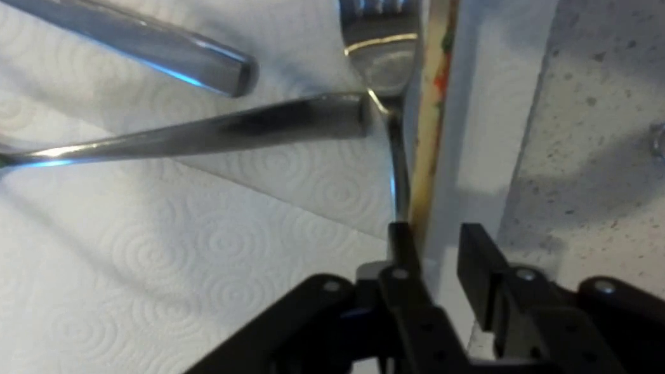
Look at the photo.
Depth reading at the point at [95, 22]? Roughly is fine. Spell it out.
Fifteen centimetres.
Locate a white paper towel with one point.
[207, 279]
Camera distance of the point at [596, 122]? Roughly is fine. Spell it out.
Eighteen centimetres.
